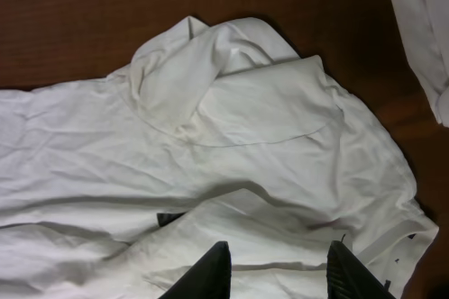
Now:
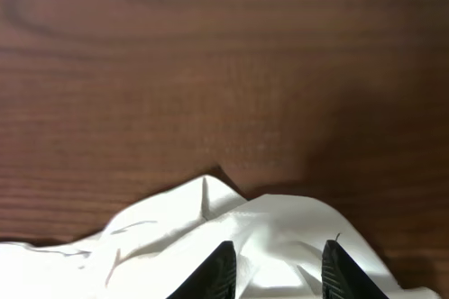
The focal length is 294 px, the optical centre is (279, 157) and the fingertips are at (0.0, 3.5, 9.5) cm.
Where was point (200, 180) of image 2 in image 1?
[186, 20]
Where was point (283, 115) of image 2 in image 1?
out of view
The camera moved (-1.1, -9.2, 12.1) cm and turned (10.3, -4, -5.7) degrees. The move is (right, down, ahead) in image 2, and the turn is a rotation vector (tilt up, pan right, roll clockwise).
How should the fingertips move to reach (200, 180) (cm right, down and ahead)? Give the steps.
In image 1: (186, 20)
Lens distortion: small
With the camera's turn undone = (186, 20) rotated by (-10.3, 4, 5.7) degrees = (224, 75)
Disparity in y = 75 - 180 = -105 px
Pixels from centre = 75 - 157 = -82 px
Depth = (focal length * move down - pixels from centre * move ahead) / disparity = (294 * (-9.2) - (-82) * 12.1) / (-105) = (-2704.8 - (-992.2)) / (-105) = -1712.6 / (-105) = 16.3 cm
Right of the camera = (x - centre x) * depth / focal length = (200 - 279) * 16.3 / 294 = -4.4 cm
Down from the camera = (y - centre y) * depth / focal length = (180 - 157) * 16.3 / 294 = 1.3 cm
Offset = (right, down, depth) - fingertips = (-4.4, 1.3, 16.3) - (0.0, 3.5, 9.5) = (-4.4, -2.2, 6.8) cm
Would closing now pinch that exact spot? no
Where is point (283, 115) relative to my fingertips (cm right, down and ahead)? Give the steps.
In image 1: out of view, so can't triangulate
Depth ~ 16.1 cm
Right of the camera = (x - centre x) * depth / focal length = (283 - 279) * 16.1 / 294 = 0.2 cm
Down from the camera = (y - centre y) * depth / focal length = (115 - 157) * 16.1 / 294 = -2.3 cm
Offset = (right, down, depth) - fingertips = (0.2, -2.3, 16.1) - (0.0, 3.5, 9.5) = (0.2, -5.8, 6.6) cm
Would closing now pinch that exact spot? no
